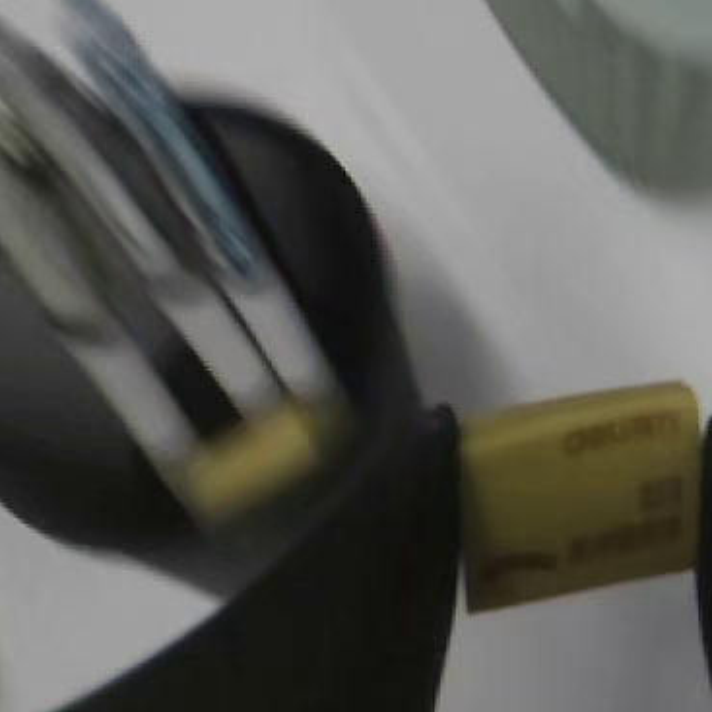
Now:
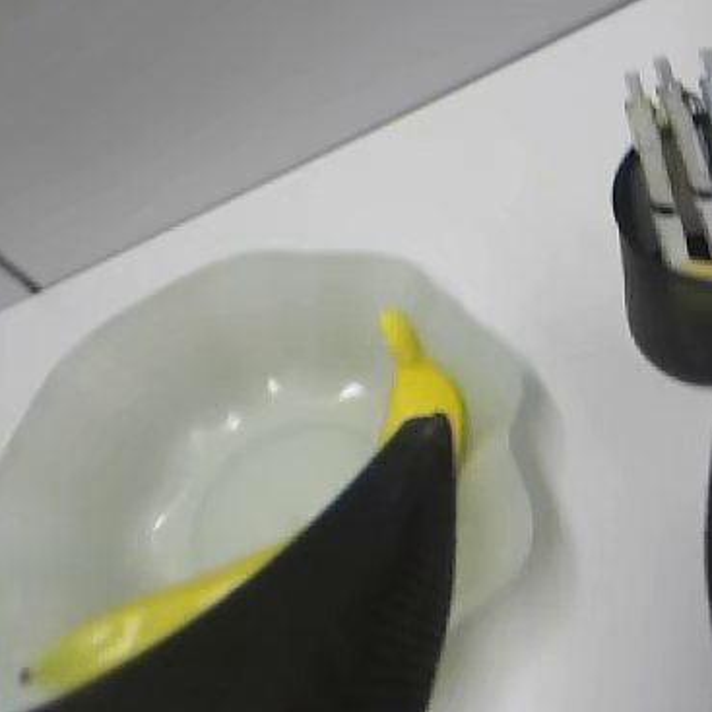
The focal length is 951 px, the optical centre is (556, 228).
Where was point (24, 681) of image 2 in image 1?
out of view
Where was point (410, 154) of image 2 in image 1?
out of view
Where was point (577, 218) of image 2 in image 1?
hidden
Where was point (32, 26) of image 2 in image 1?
out of view
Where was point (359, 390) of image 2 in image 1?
out of view
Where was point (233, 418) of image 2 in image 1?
out of view
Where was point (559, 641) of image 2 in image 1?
out of view
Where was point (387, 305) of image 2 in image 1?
out of view
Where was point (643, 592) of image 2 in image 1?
out of view
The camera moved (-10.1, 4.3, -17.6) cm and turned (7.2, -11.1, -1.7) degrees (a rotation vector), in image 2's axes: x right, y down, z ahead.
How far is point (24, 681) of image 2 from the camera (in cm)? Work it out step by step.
In image 1: out of view, so can't triangulate
Depth by eye ≈ 34.1 cm
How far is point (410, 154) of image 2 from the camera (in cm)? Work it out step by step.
In image 1: out of view, so can't triangulate
Depth by eye ≈ 50.5 cm
